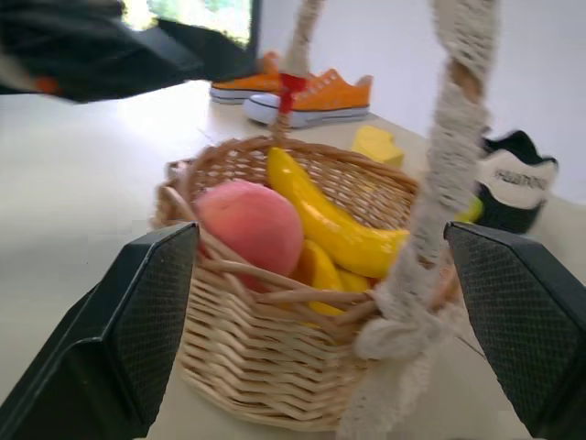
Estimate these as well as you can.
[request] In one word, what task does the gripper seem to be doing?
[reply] Grasping
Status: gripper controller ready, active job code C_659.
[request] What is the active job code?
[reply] It is C_659.
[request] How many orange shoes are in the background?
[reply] Two orange shoes.
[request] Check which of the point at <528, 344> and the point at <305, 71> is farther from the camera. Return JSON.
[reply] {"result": "point at <305, 71>"}
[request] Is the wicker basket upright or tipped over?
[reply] The wicker basket is standing upright.
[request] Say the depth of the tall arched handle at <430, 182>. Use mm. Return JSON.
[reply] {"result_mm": 118}
